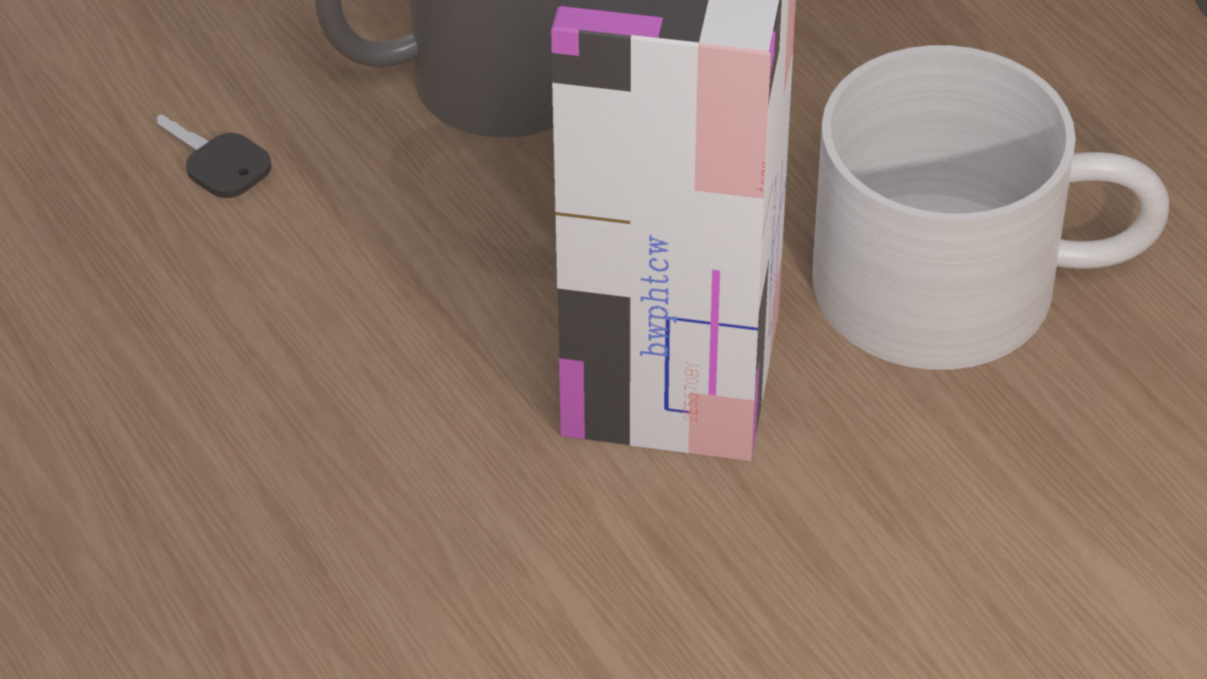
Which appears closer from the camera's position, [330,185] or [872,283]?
[872,283]

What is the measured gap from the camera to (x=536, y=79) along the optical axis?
1.156 m

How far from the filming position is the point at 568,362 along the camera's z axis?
1.042 metres

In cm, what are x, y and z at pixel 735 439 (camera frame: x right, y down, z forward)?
(4.6, 3.5, 105.7)

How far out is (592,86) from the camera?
945 millimetres

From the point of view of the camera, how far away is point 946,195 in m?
1.147

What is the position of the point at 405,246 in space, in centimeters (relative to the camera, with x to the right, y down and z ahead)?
(-7.4, -3.5, 113.6)

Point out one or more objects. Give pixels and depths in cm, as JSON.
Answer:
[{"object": "mug", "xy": [954, 162], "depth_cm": 113.3}, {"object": "box", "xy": [669, 216], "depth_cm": 98.1}]

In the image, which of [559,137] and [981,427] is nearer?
[559,137]

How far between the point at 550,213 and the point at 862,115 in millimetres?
126

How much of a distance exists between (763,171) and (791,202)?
0.192 m

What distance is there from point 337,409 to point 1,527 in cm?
12.4

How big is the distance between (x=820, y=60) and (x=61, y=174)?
11.76 inches

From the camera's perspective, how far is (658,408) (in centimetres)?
105.1

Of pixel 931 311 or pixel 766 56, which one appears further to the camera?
pixel 931 311

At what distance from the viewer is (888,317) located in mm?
1080

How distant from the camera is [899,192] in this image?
1.145 m

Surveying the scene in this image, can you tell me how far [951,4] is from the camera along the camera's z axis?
48.25 inches
